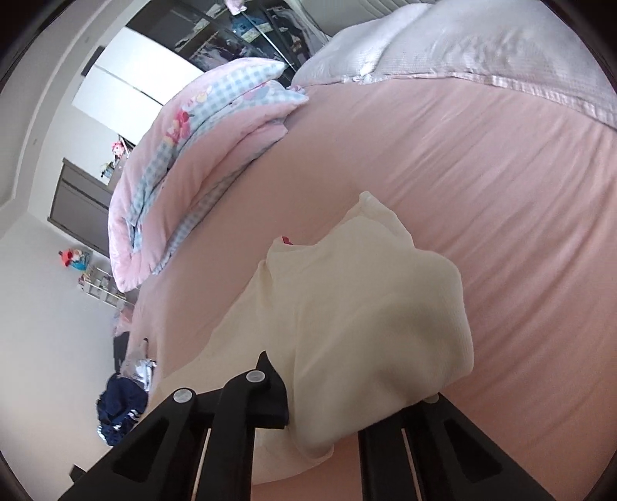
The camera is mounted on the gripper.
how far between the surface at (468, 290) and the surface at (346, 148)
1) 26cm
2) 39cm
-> 1)
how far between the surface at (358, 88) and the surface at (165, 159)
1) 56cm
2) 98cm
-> 1)
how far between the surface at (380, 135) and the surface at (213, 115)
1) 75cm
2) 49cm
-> 2)
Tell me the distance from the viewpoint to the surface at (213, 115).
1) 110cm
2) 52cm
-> 2)
